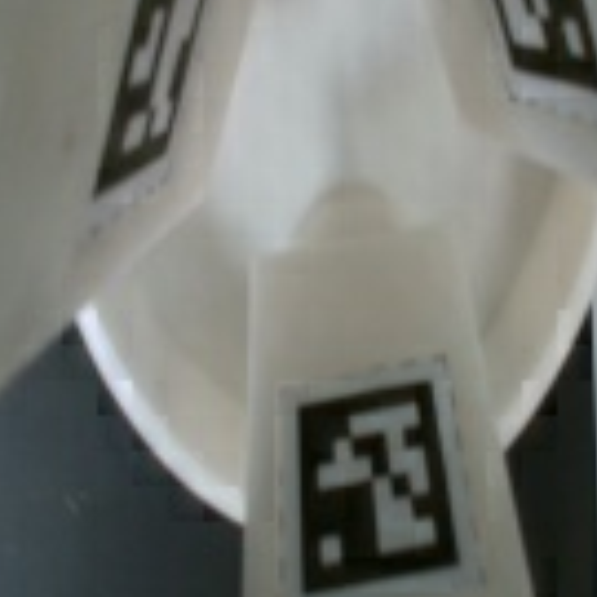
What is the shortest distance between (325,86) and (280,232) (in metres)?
0.017

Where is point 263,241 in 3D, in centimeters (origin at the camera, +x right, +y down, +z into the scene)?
(-0.6, -0.6, 12.5)

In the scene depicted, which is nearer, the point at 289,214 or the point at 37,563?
the point at 289,214

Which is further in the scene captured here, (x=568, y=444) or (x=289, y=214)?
(x=568, y=444)

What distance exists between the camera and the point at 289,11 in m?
0.136

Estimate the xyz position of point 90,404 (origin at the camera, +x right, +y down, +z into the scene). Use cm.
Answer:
(-4.6, 1.3, 15.9)

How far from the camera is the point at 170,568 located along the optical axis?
0.552ft

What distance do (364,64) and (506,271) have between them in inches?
1.32

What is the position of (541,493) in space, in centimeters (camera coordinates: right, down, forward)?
(6.0, 2.7, 16.8)

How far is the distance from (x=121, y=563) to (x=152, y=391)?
53 mm

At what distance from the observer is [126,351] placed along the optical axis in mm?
123

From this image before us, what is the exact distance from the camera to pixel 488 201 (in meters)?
0.124

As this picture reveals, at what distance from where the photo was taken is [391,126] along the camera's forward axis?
0.121 m

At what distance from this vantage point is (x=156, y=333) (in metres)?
0.132

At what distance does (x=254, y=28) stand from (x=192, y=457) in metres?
0.048

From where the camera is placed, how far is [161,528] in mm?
166

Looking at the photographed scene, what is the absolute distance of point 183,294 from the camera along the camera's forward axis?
135 mm

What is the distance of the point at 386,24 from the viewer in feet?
0.436

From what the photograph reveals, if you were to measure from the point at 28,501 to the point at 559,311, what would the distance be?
0.119 meters

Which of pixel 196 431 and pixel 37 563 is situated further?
pixel 37 563
